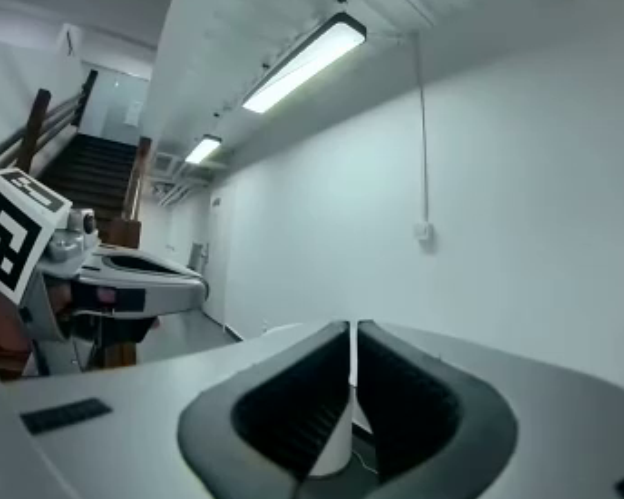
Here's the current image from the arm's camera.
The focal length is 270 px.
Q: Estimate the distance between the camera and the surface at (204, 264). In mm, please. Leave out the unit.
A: 4662
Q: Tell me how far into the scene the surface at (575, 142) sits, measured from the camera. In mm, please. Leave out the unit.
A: 721
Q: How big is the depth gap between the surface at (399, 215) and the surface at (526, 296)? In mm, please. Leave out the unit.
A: 542
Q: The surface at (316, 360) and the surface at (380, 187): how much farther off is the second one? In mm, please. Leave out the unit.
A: 1483
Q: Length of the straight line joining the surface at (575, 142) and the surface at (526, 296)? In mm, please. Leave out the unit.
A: 652
